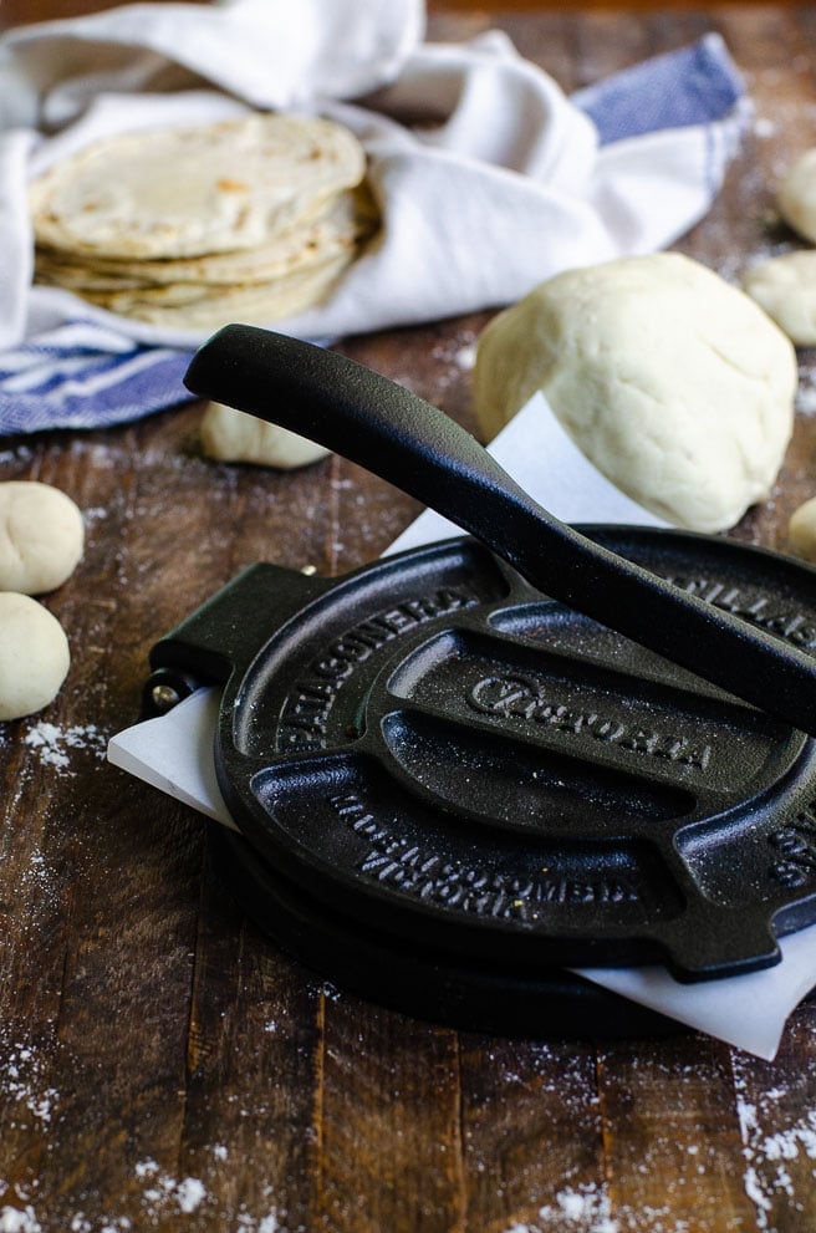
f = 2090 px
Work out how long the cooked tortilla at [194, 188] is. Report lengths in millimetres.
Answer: 153 mm
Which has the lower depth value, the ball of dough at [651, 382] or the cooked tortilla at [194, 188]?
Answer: The ball of dough
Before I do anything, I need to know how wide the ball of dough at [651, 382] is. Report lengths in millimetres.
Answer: 119 mm
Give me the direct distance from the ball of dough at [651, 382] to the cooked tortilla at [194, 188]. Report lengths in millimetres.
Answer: 276 mm
